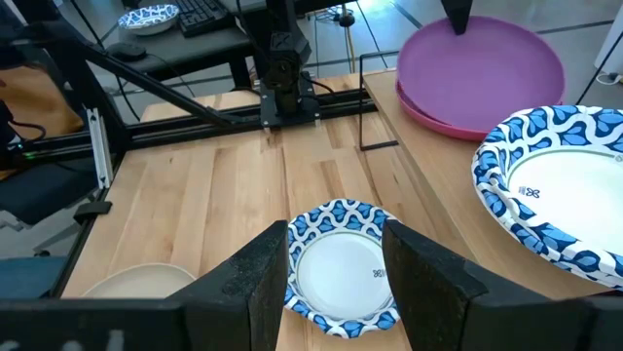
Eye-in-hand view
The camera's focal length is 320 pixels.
quick check: the purple plate at column 481, row 74 left or right of the tool tip Answer: Confirmed: right.
In the camera on the hand, the beige plate at column 150, row 281 is how much up or down from the gripper center line, in cm? Round it. Answer: Target offset 23 cm down.
What's the camera depth reading for the purple plate at column 481, row 74, in cm? Round it. Answer: That's 43 cm.
State the lateral offset of the beige plate at column 150, row 281 with respect to the gripper tips. I need it in cm. Round it. Answer: About 23 cm left.
if the hand moves 10 cm straight ahead, does it still fall short of the beige plate at column 150, row 281
(Y/N) Answer: Y
